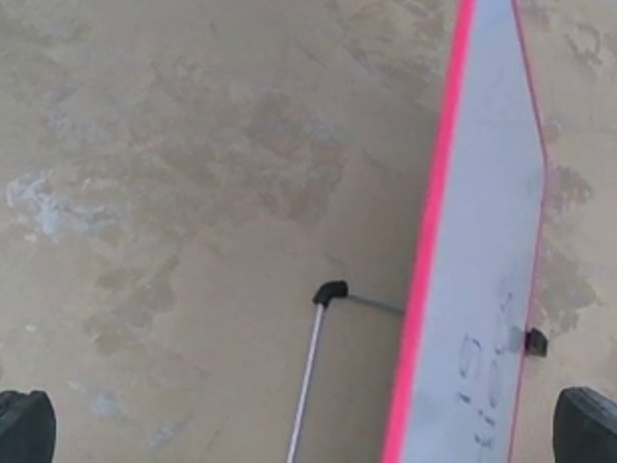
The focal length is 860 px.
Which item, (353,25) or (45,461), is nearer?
(45,461)

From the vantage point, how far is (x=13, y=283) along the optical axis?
0.502 m

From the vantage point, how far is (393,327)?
586 mm

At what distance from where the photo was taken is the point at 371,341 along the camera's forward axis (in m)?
0.578

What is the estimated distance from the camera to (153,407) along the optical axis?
0.515 meters

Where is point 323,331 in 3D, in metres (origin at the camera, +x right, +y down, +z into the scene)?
(0.010, 0.066, 0.566)

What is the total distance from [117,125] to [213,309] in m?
0.130

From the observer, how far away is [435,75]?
646 millimetres

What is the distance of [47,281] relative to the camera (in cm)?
51.0

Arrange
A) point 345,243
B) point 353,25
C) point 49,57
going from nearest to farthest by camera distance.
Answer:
point 49,57 → point 345,243 → point 353,25

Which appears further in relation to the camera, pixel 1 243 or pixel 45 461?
pixel 1 243

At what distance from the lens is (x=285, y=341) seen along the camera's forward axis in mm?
555

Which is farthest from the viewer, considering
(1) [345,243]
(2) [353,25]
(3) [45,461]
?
(2) [353,25]

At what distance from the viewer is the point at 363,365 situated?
0.571m

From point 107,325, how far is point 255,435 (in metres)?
0.113

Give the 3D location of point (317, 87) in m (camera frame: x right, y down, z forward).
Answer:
(0.007, -0.100, 0.606)

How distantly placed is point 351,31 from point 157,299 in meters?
0.243

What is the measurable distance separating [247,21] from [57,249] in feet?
0.673

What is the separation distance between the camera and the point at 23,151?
1.712 ft

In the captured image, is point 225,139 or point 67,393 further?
point 225,139

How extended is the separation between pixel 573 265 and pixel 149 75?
0.344m

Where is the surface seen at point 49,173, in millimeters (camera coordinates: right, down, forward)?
(-155, -34, 525)

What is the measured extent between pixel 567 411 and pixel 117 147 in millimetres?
444
